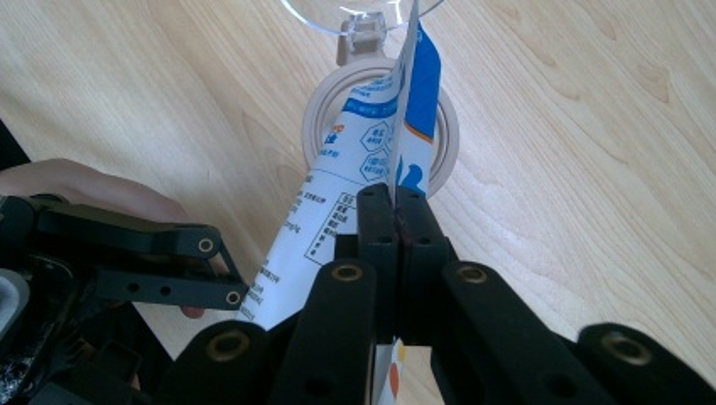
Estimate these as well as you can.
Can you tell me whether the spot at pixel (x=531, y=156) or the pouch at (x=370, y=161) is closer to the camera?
The pouch at (x=370, y=161).
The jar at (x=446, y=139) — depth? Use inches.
7.3 inches.
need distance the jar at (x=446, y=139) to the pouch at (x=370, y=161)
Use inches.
2.3 inches.
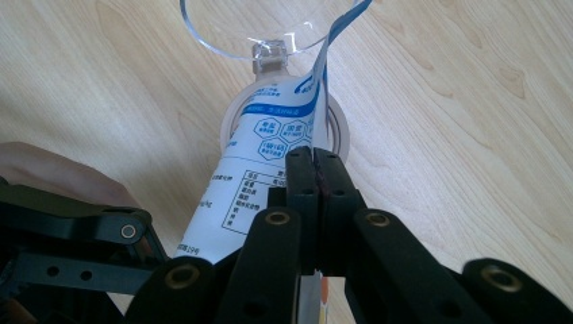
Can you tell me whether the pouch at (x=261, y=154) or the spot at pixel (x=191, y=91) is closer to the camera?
The pouch at (x=261, y=154).
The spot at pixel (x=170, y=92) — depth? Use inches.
10.4 inches.
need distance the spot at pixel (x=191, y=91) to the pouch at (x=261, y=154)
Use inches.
6.4 inches.
